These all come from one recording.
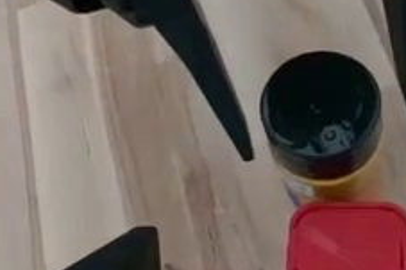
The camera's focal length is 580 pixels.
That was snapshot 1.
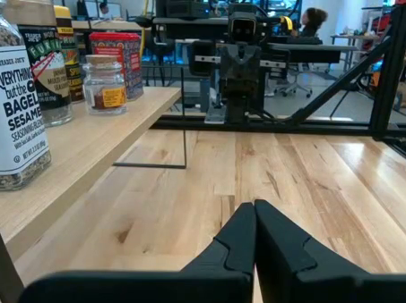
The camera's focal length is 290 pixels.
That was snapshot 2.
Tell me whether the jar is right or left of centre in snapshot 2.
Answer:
left
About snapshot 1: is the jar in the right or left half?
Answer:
right
